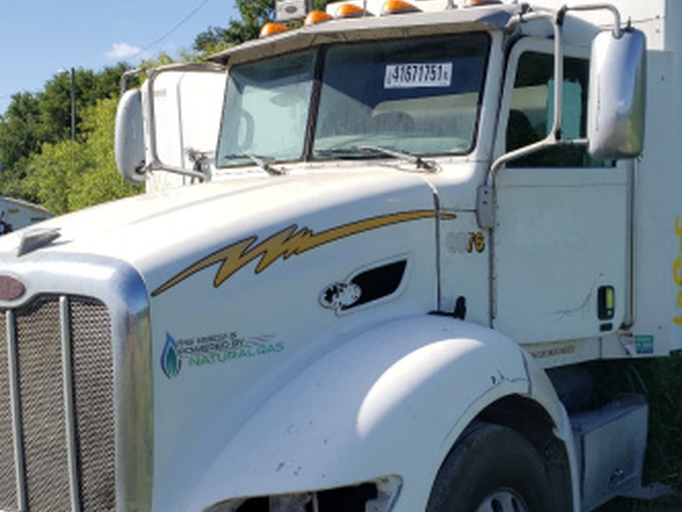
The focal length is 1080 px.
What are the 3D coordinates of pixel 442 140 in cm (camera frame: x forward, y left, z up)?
(462, -44, 49)

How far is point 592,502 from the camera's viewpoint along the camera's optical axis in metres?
5.12

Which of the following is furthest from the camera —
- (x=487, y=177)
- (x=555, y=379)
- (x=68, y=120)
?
(x=68, y=120)

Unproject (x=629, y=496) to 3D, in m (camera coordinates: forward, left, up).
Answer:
(5.60, -1.54, -1.28)

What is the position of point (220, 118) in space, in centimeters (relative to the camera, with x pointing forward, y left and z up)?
(547, 60, 68)

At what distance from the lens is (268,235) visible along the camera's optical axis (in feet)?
12.3

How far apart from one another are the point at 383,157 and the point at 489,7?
0.81 meters

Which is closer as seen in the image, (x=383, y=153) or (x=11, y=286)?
(x=11, y=286)

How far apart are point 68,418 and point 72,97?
40.4 meters

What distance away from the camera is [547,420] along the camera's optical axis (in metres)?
4.34

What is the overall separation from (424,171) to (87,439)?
1822 mm

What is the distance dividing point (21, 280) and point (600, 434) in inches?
113

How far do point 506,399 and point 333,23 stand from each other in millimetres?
1909

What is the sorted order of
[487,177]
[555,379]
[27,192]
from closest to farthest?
[487,177] < [555,379] < [27,192]

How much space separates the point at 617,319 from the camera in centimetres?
533

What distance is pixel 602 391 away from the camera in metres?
5.91

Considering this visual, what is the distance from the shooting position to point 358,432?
3363mm

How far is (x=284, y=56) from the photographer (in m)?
5.19

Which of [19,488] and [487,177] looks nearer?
[19,488]

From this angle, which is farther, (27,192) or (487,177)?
(27,192)

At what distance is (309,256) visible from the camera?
384 centimetres

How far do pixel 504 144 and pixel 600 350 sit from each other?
1.38 m

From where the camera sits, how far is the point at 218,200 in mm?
4123
